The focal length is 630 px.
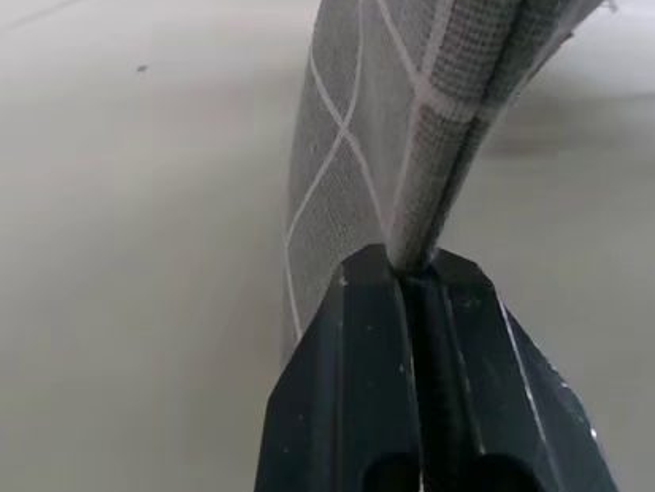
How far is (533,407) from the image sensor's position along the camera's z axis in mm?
62

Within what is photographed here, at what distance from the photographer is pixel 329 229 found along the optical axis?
125 mm

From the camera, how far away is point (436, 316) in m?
0.070

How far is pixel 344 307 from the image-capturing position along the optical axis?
0.236ft

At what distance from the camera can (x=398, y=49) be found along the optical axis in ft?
0.241

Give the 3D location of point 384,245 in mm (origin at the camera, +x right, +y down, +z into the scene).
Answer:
(8, 0, 85)

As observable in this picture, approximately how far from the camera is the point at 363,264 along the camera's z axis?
0.081 metres

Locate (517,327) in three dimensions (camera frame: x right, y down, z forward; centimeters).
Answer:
(2.1, 0.9, 7.0)

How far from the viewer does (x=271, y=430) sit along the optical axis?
64 mm

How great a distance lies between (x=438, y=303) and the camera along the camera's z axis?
0.236 feet

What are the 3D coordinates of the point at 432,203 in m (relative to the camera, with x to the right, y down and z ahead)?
(0.012, -0.005, 0.072)

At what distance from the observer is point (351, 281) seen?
0.076m

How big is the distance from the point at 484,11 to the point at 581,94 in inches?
10.28
